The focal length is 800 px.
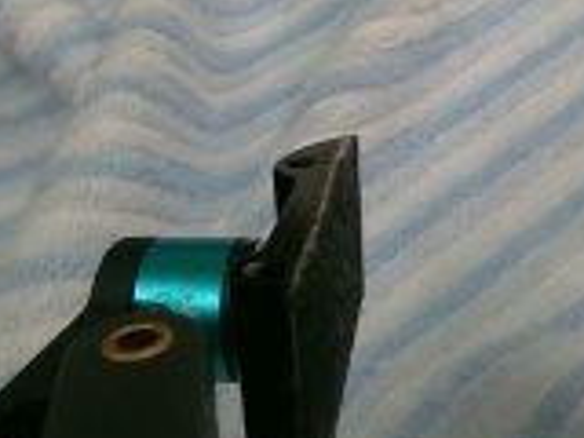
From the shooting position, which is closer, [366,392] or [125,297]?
[125,297]

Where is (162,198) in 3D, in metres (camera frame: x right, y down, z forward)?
(-0.029, -0.005, 0.192)

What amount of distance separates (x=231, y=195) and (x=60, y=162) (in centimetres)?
4.8

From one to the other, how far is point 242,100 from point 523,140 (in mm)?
73

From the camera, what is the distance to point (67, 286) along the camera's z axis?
0.184 meters

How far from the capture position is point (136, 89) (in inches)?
8.53

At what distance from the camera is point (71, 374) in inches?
2.68

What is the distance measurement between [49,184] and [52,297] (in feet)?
0.108

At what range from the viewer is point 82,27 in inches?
9.24

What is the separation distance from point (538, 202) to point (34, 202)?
120 millimetres

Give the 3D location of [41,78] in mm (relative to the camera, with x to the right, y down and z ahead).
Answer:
(-67, -39, 233)

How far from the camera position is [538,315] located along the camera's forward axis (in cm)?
14.2

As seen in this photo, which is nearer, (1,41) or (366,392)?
(366,392)

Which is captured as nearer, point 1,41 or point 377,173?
point 377,173

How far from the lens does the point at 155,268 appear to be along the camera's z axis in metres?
0.083

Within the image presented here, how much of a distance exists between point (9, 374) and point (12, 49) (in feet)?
0.349

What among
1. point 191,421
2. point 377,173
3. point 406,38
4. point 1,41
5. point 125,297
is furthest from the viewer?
point 1,41

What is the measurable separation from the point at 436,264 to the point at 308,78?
0.067 metres

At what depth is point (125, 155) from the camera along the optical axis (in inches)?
8.03

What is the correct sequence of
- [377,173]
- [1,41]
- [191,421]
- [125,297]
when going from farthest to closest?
1. [1,41]
2. [377,173]
3. [125,297]
4. [191,421]

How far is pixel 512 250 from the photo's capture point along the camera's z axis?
0.499 ft

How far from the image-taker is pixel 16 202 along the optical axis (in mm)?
209

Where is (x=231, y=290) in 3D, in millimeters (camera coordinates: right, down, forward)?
(-5, 6, 75)
